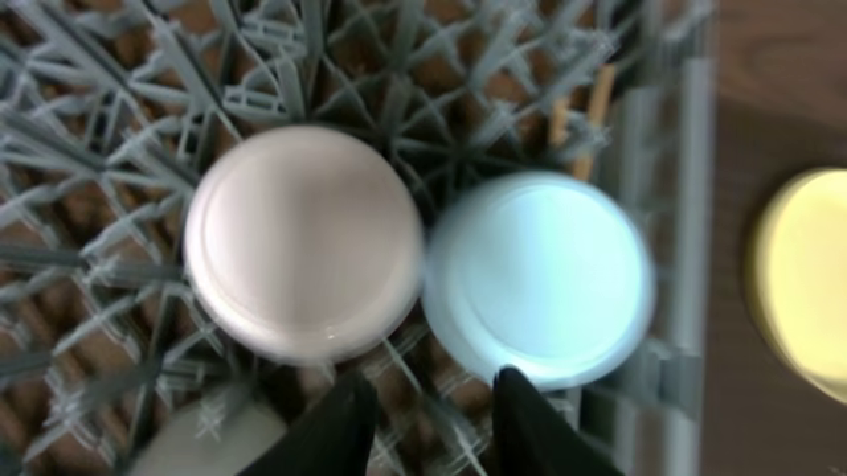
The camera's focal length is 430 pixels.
(1) I need the distance from the fingertips to the cup near (305, 242). Reply in plain English.
Solution: Right now, the cup near (305, 242) is 10.4 centimeters from the gripper tips.
(2) Tell me the sideways distance I'd have to cover to line up with the yellow plate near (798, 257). Reply in plain English.
Solution: The lateral shift required before the jaws line up with the yellow plate is 30.5 centimeters right.
(3) How far is it, along the gripper's heading, from the fingertips to the yellow plate? Reply in plain English.
Solution: Along the tool axis, the yellow plate sits beyond the tool tip by 23.6 centimeters.
